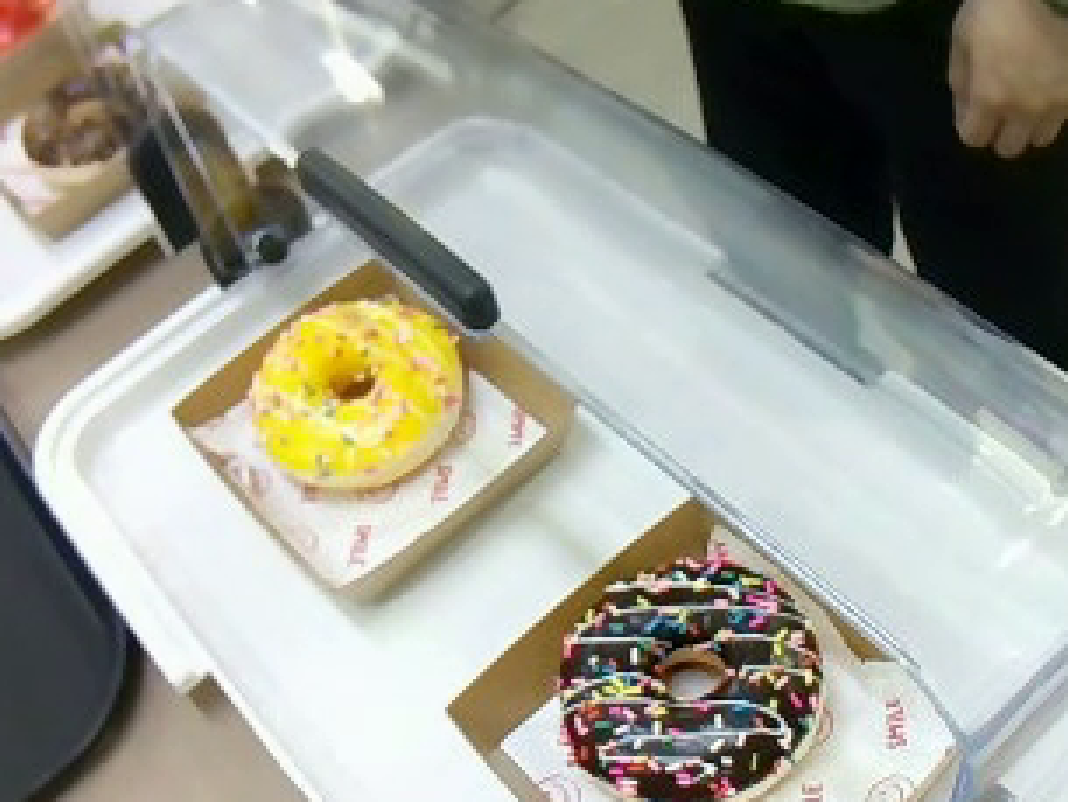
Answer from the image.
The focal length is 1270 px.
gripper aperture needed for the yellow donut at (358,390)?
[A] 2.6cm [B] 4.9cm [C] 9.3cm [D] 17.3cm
[C] 9.3cm
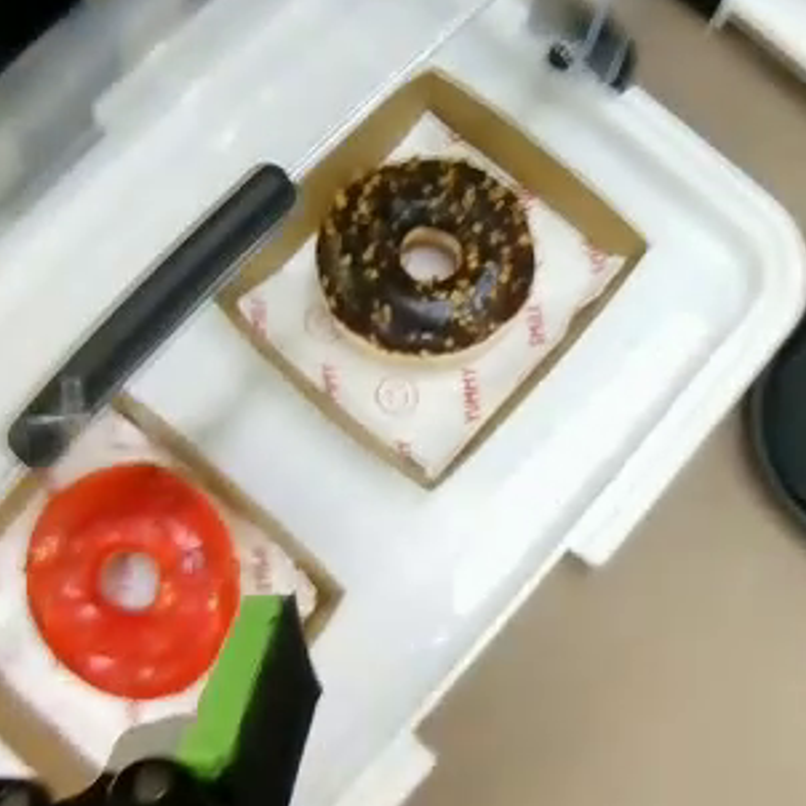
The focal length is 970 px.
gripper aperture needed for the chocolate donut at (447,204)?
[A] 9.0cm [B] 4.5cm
[A] 9.0cm
